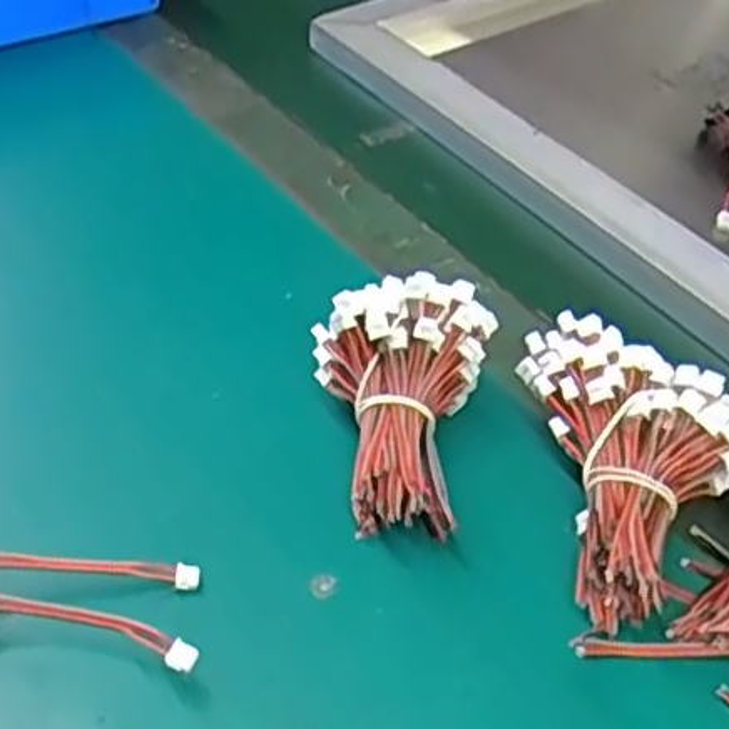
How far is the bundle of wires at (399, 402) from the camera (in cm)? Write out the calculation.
Opposite edges: (419, 271), (363, 539)
True size ≈ 10.1 cm
Size in the image = √((419 - 363)² + (539 - 271)²) = 274 px
Focal length ≈ 1010 px
Depth = focal length · true size / size in the image = 1010 · 10.1 / 274 = 37.2 cm
